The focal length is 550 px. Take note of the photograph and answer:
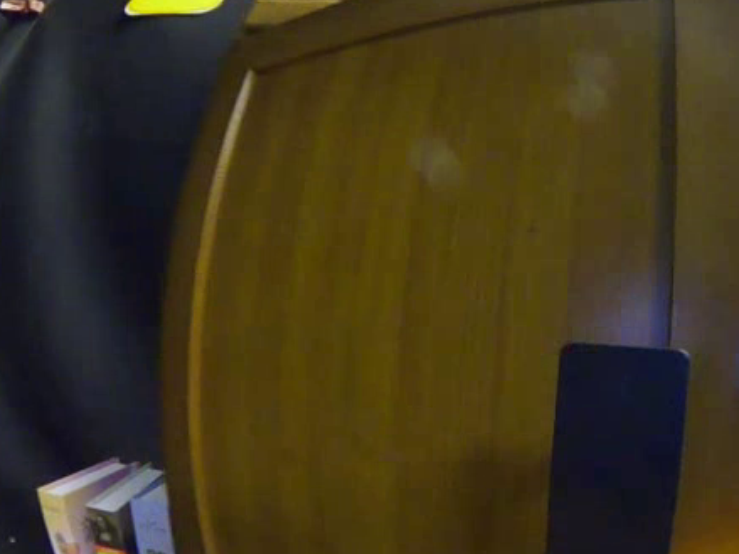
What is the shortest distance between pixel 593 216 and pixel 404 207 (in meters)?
0.07

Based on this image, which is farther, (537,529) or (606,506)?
(537,529)

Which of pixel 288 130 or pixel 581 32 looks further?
pixel 288 130

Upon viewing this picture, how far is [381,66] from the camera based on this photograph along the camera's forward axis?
0.751ft

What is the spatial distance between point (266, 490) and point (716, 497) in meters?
0.19

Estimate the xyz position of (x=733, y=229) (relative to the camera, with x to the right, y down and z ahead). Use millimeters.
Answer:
(106, -18, 133)

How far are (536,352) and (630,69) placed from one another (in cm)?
11.9

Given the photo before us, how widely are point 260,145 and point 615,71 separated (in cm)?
17.1

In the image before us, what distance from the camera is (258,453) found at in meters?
0.24

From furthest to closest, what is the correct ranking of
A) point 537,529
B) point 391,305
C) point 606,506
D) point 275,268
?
point 275,268 → point 391,305 → point 537,529 → point 606,506

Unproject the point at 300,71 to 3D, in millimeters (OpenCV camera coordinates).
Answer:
(-44, -116, 259)

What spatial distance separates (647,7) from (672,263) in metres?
0.12

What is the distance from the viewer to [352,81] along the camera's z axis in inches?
9.33

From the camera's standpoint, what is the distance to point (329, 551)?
0.21m

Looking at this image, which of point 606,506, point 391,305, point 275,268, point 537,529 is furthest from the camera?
point 275,268

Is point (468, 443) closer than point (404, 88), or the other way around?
point (468, 443)

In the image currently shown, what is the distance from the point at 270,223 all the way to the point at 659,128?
0.564 feet

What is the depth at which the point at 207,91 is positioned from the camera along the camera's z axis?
75.9 centimetres

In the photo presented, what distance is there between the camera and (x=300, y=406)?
227mm

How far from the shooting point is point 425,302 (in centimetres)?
19.4

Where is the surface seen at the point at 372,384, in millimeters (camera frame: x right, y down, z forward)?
(0, 46, 205)

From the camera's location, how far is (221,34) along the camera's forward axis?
2.525 ft

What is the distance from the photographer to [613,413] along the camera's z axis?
0.350 ft
